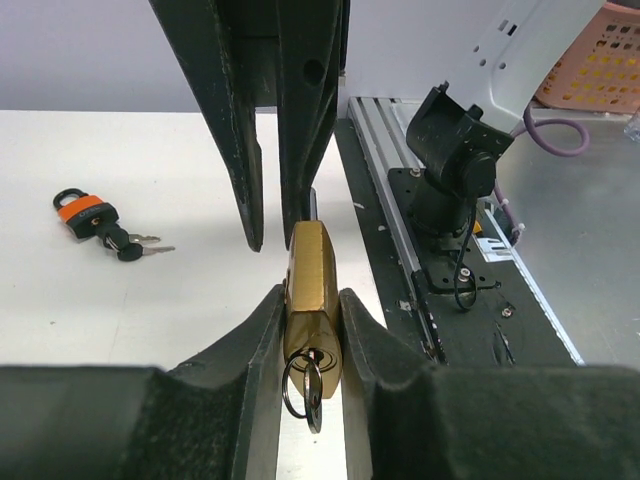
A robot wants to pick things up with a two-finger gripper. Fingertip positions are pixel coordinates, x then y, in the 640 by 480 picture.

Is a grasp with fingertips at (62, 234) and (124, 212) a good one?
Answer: Yes

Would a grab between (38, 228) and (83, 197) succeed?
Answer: No

